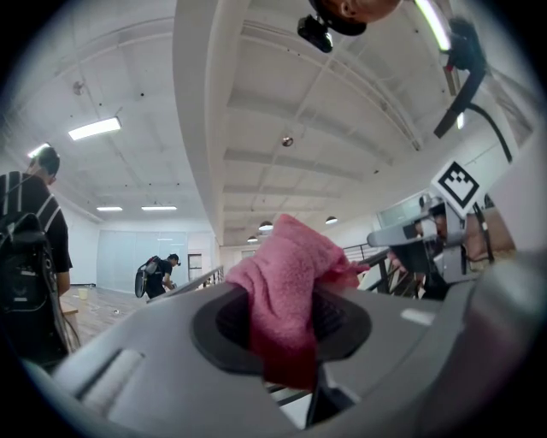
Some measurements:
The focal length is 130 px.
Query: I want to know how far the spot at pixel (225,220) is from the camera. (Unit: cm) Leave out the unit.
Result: 665.8
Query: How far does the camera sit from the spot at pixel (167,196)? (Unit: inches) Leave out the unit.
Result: 150.4
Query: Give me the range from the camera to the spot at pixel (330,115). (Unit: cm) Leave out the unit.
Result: 217.7
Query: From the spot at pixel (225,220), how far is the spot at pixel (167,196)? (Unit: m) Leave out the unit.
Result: 3.244
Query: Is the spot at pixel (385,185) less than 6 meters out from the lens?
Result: yes
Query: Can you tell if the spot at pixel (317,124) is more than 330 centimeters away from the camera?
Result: no
